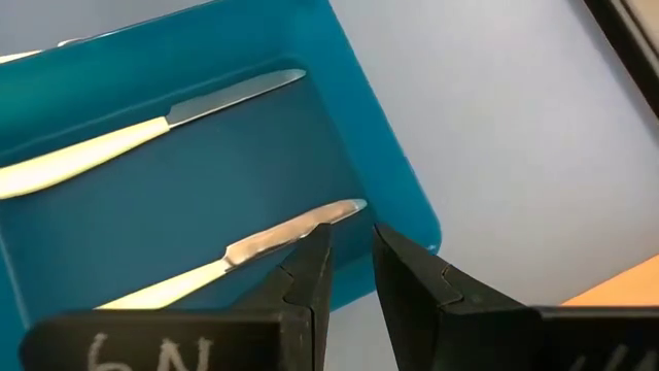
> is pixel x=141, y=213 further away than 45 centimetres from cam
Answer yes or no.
No
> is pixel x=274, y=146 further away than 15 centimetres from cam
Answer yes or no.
Yes
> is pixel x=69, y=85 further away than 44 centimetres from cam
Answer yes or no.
No
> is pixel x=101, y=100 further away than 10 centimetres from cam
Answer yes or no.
Yes
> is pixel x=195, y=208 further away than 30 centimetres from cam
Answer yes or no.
No
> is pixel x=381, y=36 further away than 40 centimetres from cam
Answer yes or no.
No
